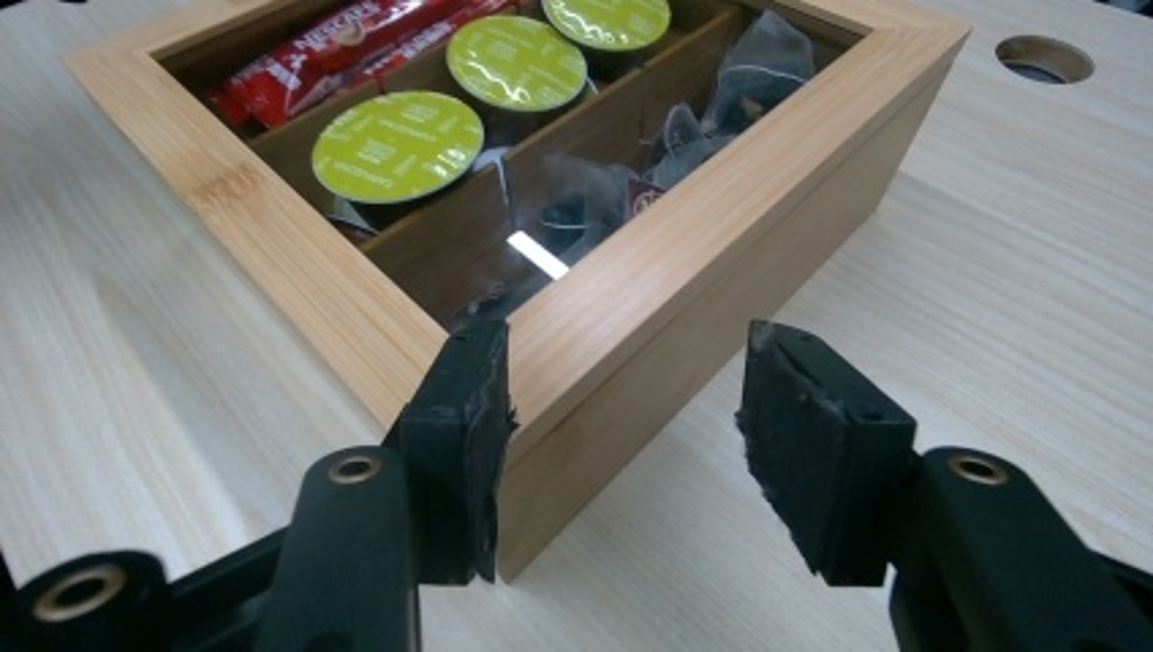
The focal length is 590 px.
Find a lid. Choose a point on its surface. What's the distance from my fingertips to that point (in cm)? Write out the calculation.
Where the fingertips would meet: pixel (622, 360), depth ≈ 11.2 cm
Lid: pixel (398, 145), depth ≈ 18.2 cm
Ahead = object depth - fingertip depth = 18.2 - 11.2 = 7.0 cm
Right of the fingertips ≈ -6.3 cm
Down from the fingertips ≈ -6.2 cm
Straight-line distance = √(ahead² + right² + down²) = √(7.0² + (-6.3)² + (-6.2)²) = 11.3 cm
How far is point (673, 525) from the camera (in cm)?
19.5
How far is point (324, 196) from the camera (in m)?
0.21
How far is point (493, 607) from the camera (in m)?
0.18
